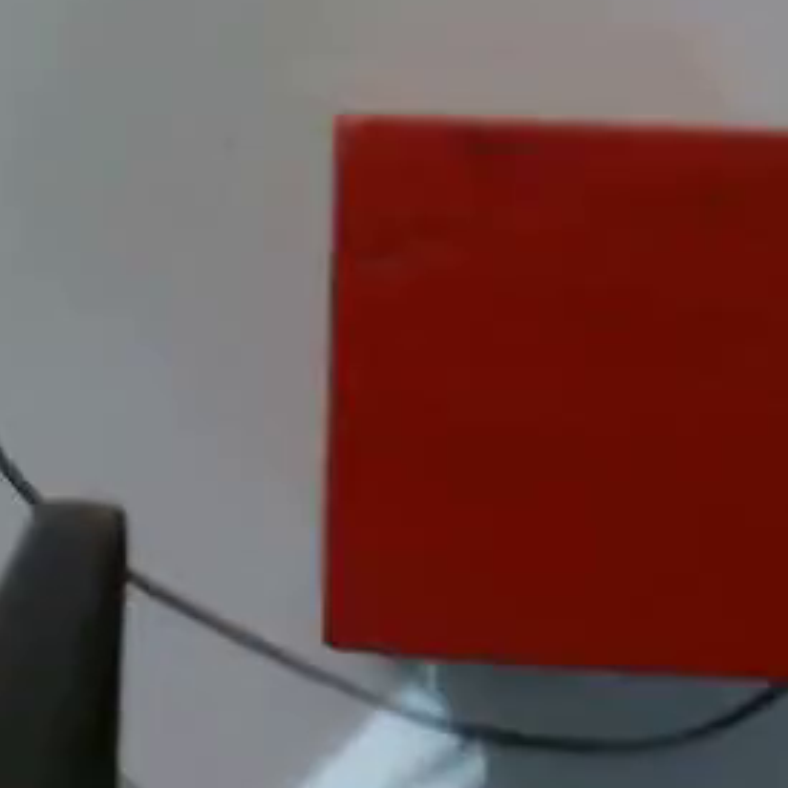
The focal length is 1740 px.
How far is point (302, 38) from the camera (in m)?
0.204
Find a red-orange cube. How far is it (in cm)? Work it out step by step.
Position in the image: (608, 336)
Opposite edges: (602, 665), (622, 127)
Size in pixels = √((622 − 602)² + (665 − 127)²) = 538 px
Real size ≈ 4.9 cm
Depth = focal length × real size ÷ size in pixels = 1740 × 4.9 ÷ 538 = 15.8 cm
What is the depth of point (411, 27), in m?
0.203
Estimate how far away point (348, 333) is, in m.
0.159
